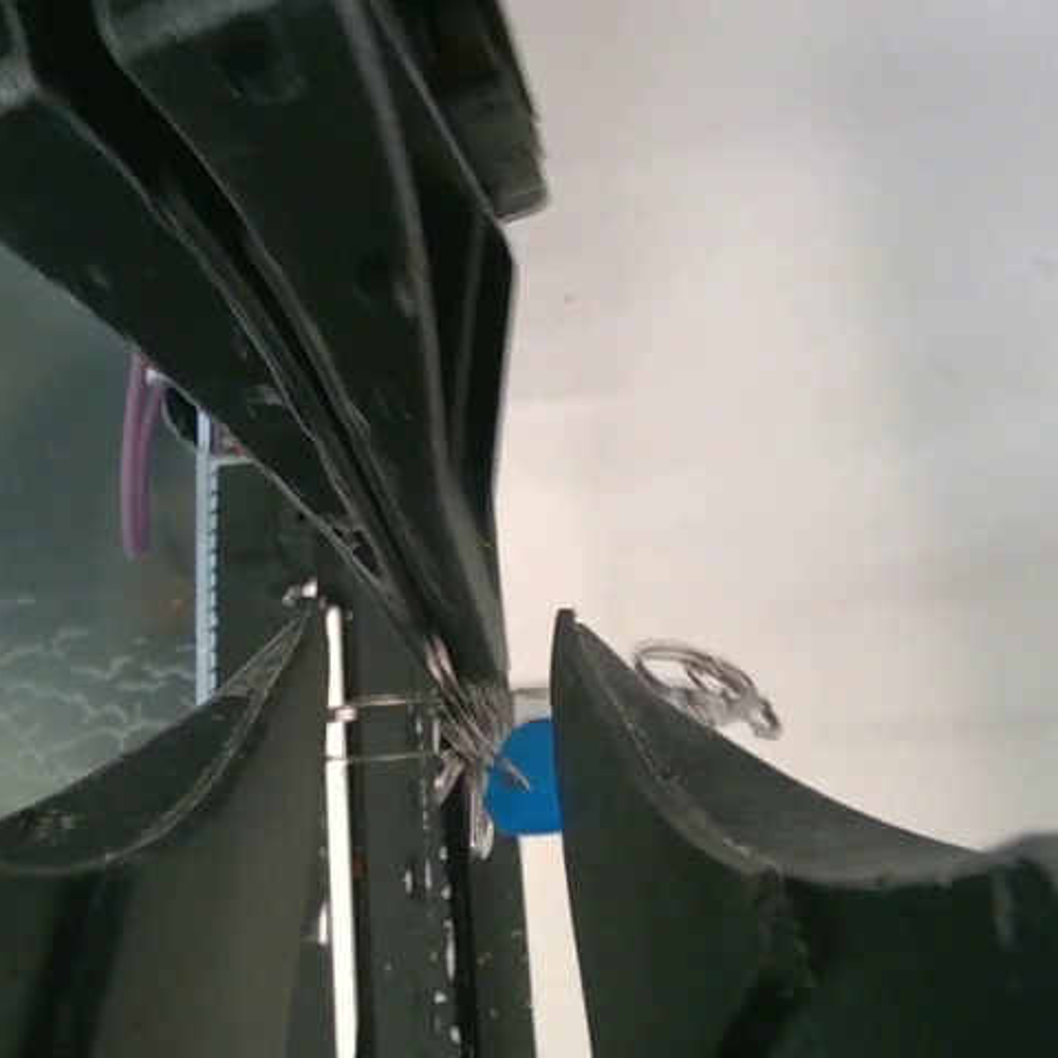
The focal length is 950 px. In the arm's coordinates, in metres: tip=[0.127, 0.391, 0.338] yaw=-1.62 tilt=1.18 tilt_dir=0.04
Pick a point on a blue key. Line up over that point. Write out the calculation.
Blue key: pixel (525, 801)
Where the gripper would land: (449, 644)
Error right in the image ~ 0.009 m
Error up in the image ~ -0.026 m
Image right, in the arm's axes = (cos(yaw), sin(yaw)) = (cos(-1.62), sin(-1.62)) = (-0.049, -0.999)
Image up, in the arm's axes = (-sin(yaw), cos(yaw)) = (0.999, -0.049)
Move = error right * image right + error up * image up = 0.009 * (-0.049, -0.999) + (-0.026) * (0.999, -0.049) = (-0.026, -0.008) m
New position = tip + move = (0.127, 0.391) + (-0.026, -0.008) = (0.101, 0.383) m
Distance to move = sqrt((-0.026)**2 + (-0.008)**2) = 0.027 m
Lined up before moving (within 0.02 m)? 0.027 >= 0.02, so no
